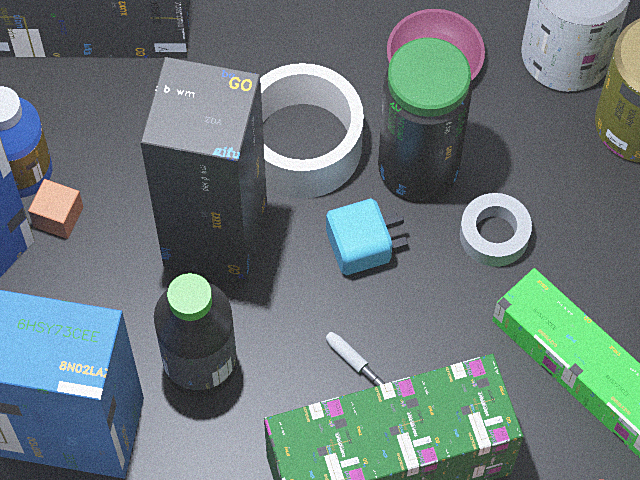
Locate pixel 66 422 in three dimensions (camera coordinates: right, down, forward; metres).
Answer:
(-0.172, 0.124, 1.213)

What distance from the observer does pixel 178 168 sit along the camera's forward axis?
122.1 centimetres

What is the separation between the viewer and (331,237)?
1.374 metres

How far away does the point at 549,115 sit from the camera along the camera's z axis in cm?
144.1

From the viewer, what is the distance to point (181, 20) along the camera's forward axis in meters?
1.409

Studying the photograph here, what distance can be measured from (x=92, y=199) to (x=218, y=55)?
0.534 feet

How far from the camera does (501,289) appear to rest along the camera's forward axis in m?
1.376

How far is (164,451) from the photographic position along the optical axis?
4.332 feet

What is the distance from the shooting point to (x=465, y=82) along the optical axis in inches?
50.39

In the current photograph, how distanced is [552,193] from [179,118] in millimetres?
350

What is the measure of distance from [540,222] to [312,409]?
273 mm

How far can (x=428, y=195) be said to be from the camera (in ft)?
4.574

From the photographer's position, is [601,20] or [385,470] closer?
[385,470]

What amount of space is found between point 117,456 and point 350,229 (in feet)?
0.818

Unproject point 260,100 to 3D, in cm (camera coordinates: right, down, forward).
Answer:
(-4.1, -9.7, 124.7)

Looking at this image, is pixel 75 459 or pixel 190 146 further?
pixel 75 459

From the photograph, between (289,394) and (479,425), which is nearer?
(479,425)

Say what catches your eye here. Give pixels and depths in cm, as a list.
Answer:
- cube (56, 208): 137.1 cm
